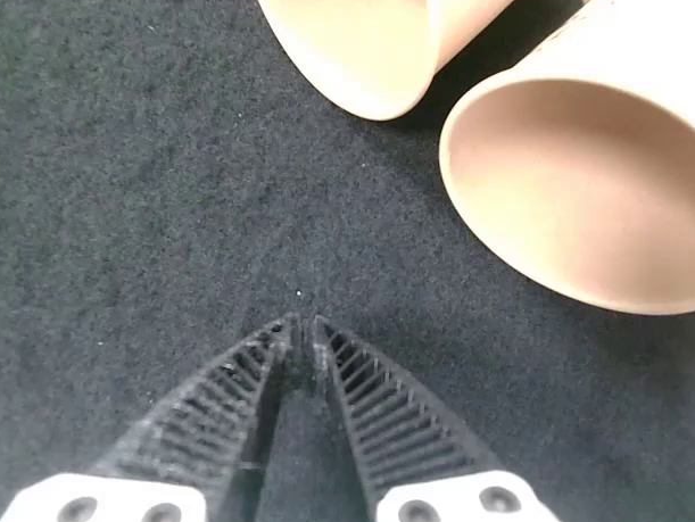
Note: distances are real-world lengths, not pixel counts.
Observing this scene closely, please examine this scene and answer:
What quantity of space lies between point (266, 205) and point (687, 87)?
108 millimetres

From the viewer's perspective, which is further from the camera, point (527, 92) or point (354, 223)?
point (354, 223)

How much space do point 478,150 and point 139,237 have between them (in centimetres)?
10.0

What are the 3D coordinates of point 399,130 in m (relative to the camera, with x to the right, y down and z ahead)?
(0.017, -0.042, 0.166)

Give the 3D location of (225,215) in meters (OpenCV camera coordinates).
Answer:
(-0.037, -0.014, 0.155)

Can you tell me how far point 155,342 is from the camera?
146 millimetres

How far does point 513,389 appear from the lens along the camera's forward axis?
6.01 inches

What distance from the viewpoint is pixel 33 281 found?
0.146 m

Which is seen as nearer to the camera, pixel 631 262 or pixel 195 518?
pixel 195 518

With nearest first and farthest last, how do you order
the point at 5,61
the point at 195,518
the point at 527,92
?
the point at 195,518, the point at 527,92, the point at 5,61

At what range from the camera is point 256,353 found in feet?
0.377

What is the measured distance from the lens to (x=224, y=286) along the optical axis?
0.151m

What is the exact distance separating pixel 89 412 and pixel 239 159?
8.4 cm

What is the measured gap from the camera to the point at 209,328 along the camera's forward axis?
5.83 inches

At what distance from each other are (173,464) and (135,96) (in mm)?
120

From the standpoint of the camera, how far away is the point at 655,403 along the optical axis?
15.6 centimetres

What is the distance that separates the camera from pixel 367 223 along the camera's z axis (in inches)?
6.27

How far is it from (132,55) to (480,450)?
0.152m

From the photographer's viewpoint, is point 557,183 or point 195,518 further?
point 557,183

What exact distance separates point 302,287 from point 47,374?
0.074 metres

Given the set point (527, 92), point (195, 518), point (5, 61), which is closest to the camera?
point (195, 518)

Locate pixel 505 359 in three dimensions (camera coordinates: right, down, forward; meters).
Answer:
(0.047, 0.029, 0.154)

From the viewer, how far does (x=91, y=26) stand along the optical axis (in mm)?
164
